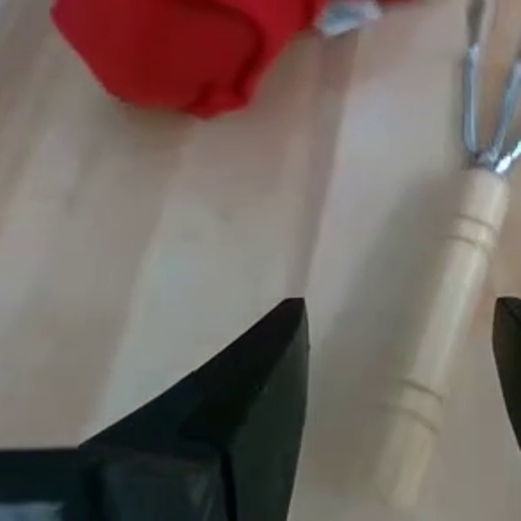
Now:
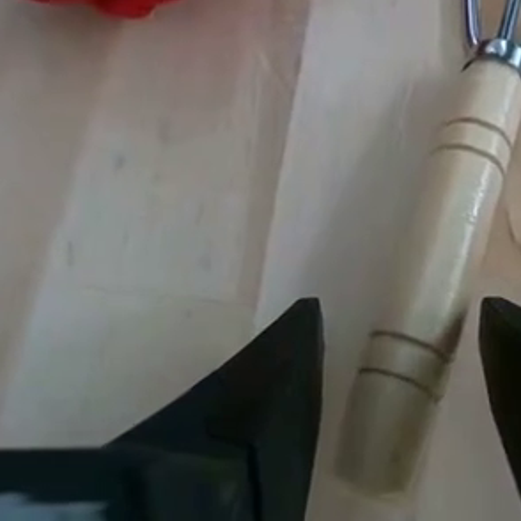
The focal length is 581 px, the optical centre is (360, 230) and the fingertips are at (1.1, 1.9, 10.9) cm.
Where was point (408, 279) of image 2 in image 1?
[414, 335]
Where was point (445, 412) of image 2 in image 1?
[441, 440]
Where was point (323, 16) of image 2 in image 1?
[353, 123]
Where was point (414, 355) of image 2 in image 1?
[418, 395]
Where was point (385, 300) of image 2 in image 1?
[395, 351]
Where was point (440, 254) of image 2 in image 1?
[439, 318]
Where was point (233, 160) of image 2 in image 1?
[278, 237]
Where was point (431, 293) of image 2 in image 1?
[431, 347]
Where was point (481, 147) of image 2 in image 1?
[473, 239]
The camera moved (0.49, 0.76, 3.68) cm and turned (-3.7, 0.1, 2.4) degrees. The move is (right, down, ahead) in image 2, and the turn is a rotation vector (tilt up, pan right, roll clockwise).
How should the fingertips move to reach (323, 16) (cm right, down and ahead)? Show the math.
Match in image 1: (353, 123)
Lens distortion: small
Without the rotation = (353, 123) rotated by (3.7, -0.1, -2.4) degrees = (347, 84)
Shift in y = 84 - 16 = 68 px
Pixels from centre = 84 - 230 = -146 px
Depth = (focal length × move down - pixels from centre × move ahead) / shift = (581 × 0.76 - (-146) × 3.68) / 68 = (441.56 - (-537.28)) / 68 = 978.84 / 68 = 14.4 cm
Right of the camera = (x - centre x) × depth / focal length = (323 - 360) × 14.4 / 581 = -0.9 cm
Down from the camera = (y - centre y) × depth / focal length = (16 - 230) × 14.4 / 581 = -5.3 cm
From the fingertips = (right, down, depth) - fingertips = (-0.9, -5.3, 14.4) - (1.1, 1.9, 10.9) = (-2.0, -7.2, 3.5) cm
Would the fingertips close on that exact spot? no
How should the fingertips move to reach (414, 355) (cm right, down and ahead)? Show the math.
Match in image 1: (418, 395)
Lens distortion: small
Without the rotation = (418, 395) rotated by (3.7, -0.1, -2.4) degrees = (422, 353)
Shift in x = 422 - 414 = 8 px, too small to triangulate
Estimated depth ≈ 10.7 cm
Right of the camera = (x - centre x) × depth / focal length = (414 - 360) × 10.7 / 581 = 1.0 cm
Down from the camera = (y - centre y) × depth / focal length = (355 - 230) × 10.7 / 581 = 2.3 cm
From the fingertips = (right, down, depth) - fingertips = (1.0, 2.3, 10.7) - (1.1, 1.9, 10.9) = (-0.1, 0.4, -0.2) cm
Would the fingertips close on that exact spot? yes
